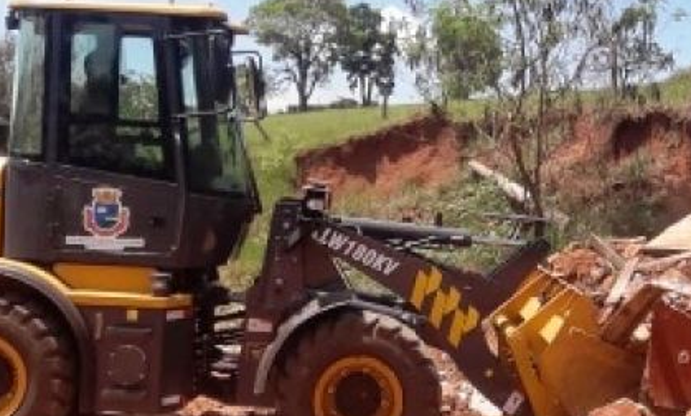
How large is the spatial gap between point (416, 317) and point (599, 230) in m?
10.5

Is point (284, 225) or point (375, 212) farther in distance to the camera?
point (375, 212)

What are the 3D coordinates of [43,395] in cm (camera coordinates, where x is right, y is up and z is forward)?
(-189, -117, 787)

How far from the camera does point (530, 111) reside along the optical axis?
17245 millimetres

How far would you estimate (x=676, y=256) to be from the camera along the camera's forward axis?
34.2 feet

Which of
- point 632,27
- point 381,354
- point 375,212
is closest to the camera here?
point 381,354

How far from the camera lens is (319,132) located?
2807 centimetres

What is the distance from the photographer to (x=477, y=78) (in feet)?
54.9

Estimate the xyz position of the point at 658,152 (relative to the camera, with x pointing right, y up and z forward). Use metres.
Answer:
(5.10, 0.90, 20.06)

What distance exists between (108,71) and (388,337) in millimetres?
2490

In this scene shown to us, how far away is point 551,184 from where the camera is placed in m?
19.7

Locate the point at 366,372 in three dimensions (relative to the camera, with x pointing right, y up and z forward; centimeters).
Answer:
(13, -102, 770)

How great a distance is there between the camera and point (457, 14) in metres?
16.2

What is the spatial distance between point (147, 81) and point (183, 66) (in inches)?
9.9

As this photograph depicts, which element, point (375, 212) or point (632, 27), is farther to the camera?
point (375, 212)

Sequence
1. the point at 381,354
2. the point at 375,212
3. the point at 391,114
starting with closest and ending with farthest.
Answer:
the point at 381,354, the point at 375,212, the point at 391,114

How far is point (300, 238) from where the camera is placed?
26.8 feet

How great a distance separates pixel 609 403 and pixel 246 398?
231cm

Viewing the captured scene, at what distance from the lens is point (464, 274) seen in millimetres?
8059

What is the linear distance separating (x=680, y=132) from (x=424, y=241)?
1260cm

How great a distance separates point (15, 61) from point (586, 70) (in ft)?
32.7

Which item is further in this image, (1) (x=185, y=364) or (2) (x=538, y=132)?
(2) (x=538, y=132)

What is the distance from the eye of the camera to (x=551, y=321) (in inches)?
308
